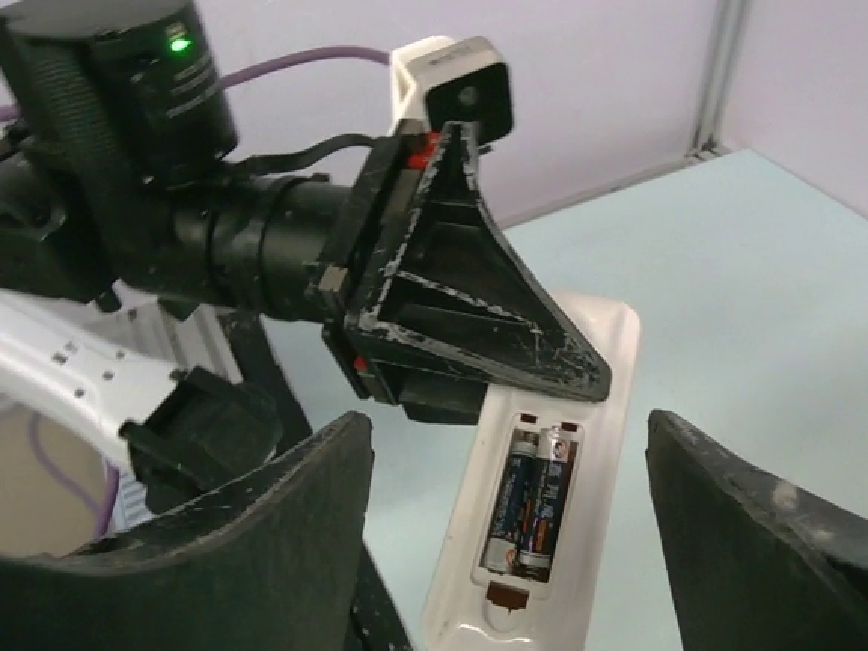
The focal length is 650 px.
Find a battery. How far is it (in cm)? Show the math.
Pixel: (522, 460)
Edge pixels: (495, 572), (529, 431)
Size in pixels = √((529 - 495)² + (572 - 431)²) = 145 px
Actual size ≈ 4.5 cm
Distance from the camera = focal length · actual size / size in pixels = 650 · 4.5 / 145 = 20.2 cm
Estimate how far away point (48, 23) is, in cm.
20.0
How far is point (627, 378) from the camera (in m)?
0.222
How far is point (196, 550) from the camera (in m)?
0.070
